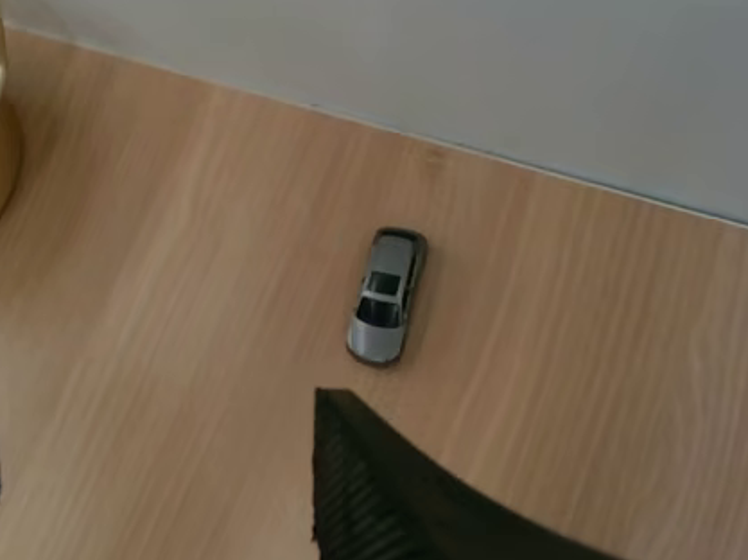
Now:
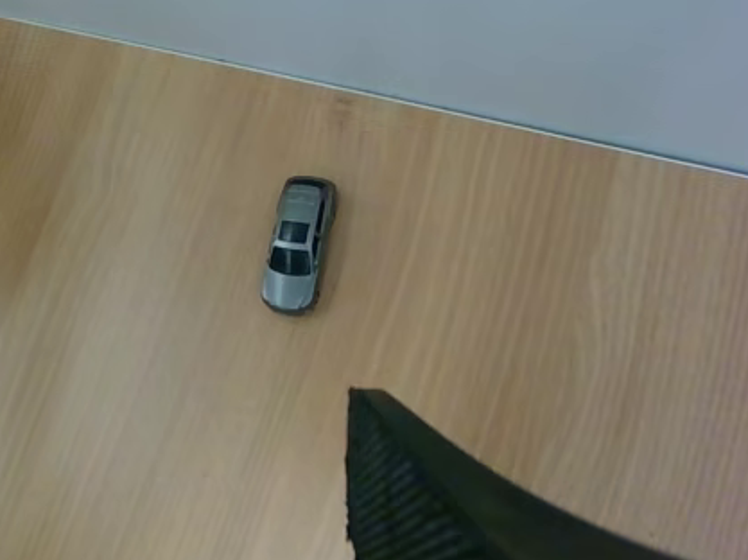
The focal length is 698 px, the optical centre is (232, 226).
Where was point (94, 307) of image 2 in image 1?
[173, 343]
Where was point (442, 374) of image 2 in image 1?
[529, 440]
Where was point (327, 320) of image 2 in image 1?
[411, 375]
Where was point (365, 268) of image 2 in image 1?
[452, 325]
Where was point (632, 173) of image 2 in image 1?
[739, 246]
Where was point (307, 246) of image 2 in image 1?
[397, 299]
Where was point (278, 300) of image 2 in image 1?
[363, 351]
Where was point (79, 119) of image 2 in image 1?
[168, 154]
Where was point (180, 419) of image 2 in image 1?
[255, 463]
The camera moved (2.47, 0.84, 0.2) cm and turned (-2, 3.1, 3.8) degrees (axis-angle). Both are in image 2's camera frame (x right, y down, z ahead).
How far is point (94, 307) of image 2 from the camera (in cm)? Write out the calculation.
Same point in image 1: (173, 343)
Lens distortion: small
Corrected for the turn = (173, 343) rotated by (2, -3.1, -3.8) degrees = (142, 324)
Parallax in x = 142 − 94 = 48 px
Pixels from centre = 142 − 232 = -90 px
Depth = (focal length × move right − pixels from centre × move ahead) ÷ parallax = (698 × 2.47 − (-90) × 0.2) ÷ 48 = (1724.06 − (-18)) ÷ 48 = 1742.06 ÷ 48 = 36.3 cm
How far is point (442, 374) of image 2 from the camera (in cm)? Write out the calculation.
Same point in image 1: (529, 440)
Lens distortion: small
Corrected for the turn = (529, 440) rotated by (2, -3.1, -3.8) degrees = (495, 391)
Parallax in x = 495 − 442 = 53 px
Pixels from centre = 495 − 232 = 263 px
Depth = (focal length × move right − pixels from centre × move ahead) ÷ parallax = (698 × 2.47 − 263 × 0.2) ÷ 53 = (1724.06 − 52.6) ÷ 53 = 1671.46 ÷ 53 = 31.5 cm
